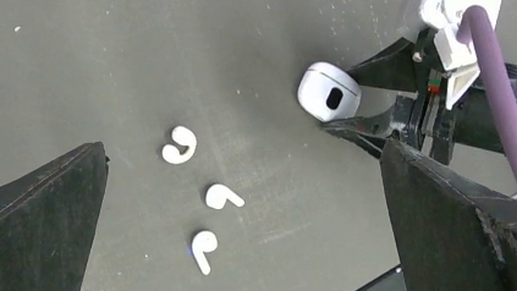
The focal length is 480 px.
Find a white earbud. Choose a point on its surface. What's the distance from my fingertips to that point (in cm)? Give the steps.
Where the fingertips would meet: pixel (241, 154), depth ≈ 14.9 cm
White earbud: pixel (203, 243), depth ≈ 35.1 cm
Ahead = object depth - fingertip depth = 35.1 - 14.9 = 20.2 cm
Right of the fingertips ≈ -2.7 cm
Down from the fingertips ≈ 9.2 cm
Distance = √(ahead² + right² + down²) = √(20.2² + (-2.7)² + 9.2²) = 22.4 cm
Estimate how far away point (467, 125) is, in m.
0.303
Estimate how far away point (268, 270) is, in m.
0.375
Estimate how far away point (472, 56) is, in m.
0.245
